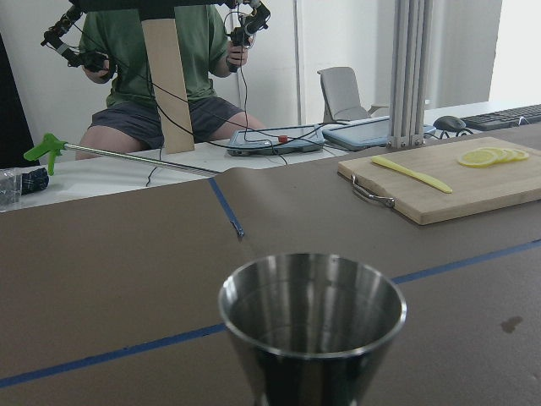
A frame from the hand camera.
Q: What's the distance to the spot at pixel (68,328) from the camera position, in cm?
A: 35.7 centimetres
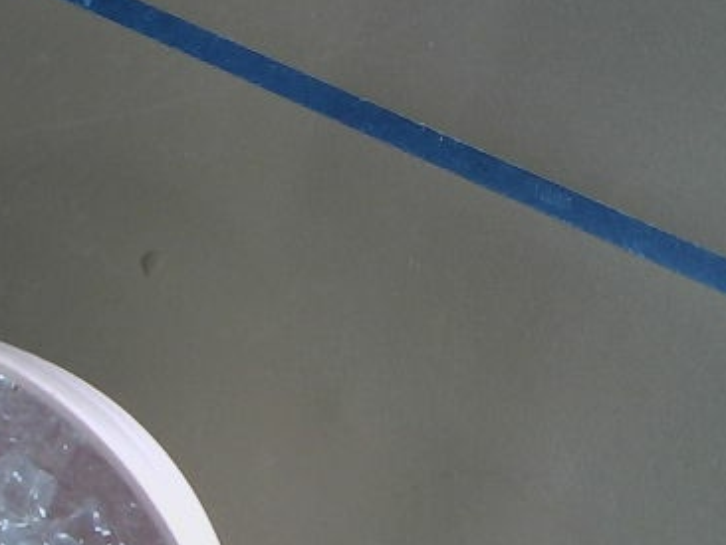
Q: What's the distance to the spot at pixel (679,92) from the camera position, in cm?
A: 28.2 centimetres
